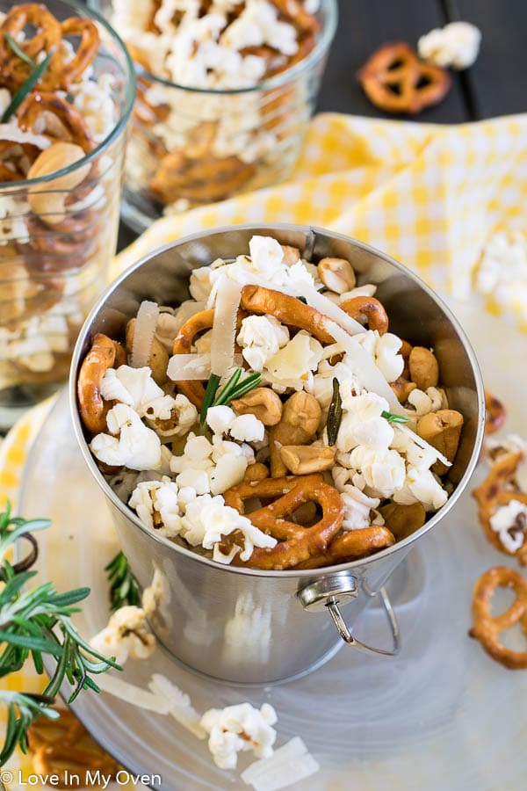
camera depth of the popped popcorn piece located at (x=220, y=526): 17.0 inches
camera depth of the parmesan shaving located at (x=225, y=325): 18.7 inches
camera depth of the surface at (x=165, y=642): 20.8 inches
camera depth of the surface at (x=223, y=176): 26.9 inches
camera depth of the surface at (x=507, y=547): 22.0 inches
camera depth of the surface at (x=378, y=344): 19.1 inches
